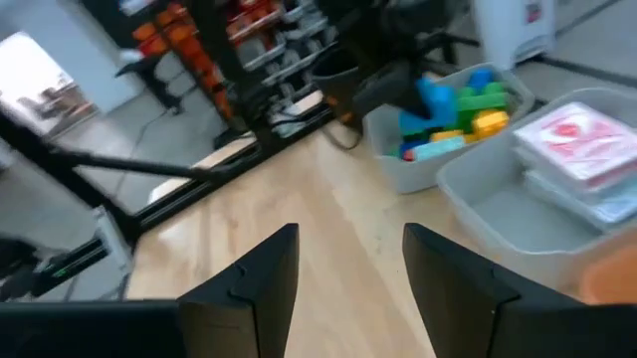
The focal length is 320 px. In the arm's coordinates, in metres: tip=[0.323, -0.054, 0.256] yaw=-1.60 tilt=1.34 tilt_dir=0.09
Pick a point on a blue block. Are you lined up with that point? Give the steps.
Blue block: pixel (481, 79)
Where the gripper would land, going straight down: below the picture
Gap right in the picture ≈ 0.162 m
Gap up in the picture ≈ 0.374 m
Picture right, in the arm's axes = (cos(yaw), sin(yaw)) = (cos(-1.60), sin(-1.60)) = (-0.029, -1.000)
Picture up, in the arm's axes = (-sin(yaw), cos(yaw)) = (1.000, -0.029)
Move = gap right * picture right + gap up * picture up = 0.162 * (-0.029, -1.000) + 0.374 * (1.000, -0.029) = (0.369, -0.173) m
Goal = tip + move = (0.323, -0.054) + (0.369, -0.173) = (0.692, -0.227) m
Length of the move = sqrt(0.369^2 + (-0.173)^2) = 0.408 m
Lined up (within 0.02 m)? 0.408 >= 0.02, so no
